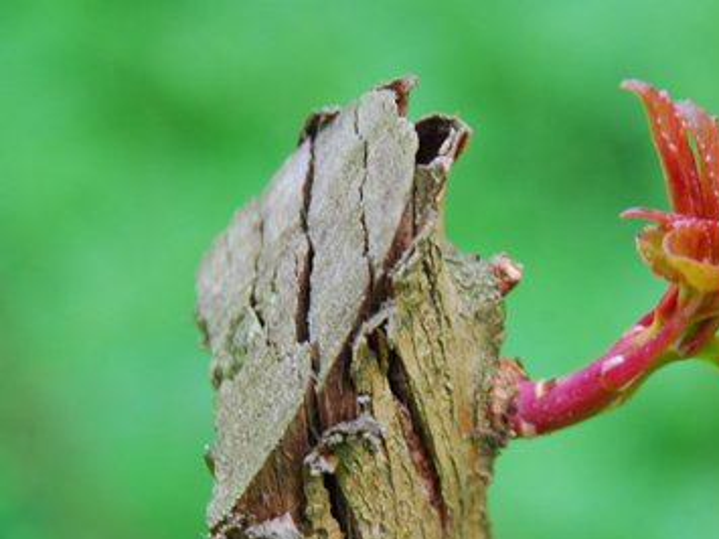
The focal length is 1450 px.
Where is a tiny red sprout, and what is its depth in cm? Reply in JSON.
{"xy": [709, 250], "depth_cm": 10.8}
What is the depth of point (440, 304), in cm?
11.4
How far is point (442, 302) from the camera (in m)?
0.11
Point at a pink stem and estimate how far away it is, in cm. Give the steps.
Pixel: (596, 377)
Endpoints: (515, 430), (697, 306)
Span in the image = sqrt((697 - 515)^2 + (430 - 306)^2) = 220 px
True span ≈ 1.8 cm
Depth = focal length * true span / span in the image = 1450 * 1.8 / 220 = 11.9 cm
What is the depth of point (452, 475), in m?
0.12
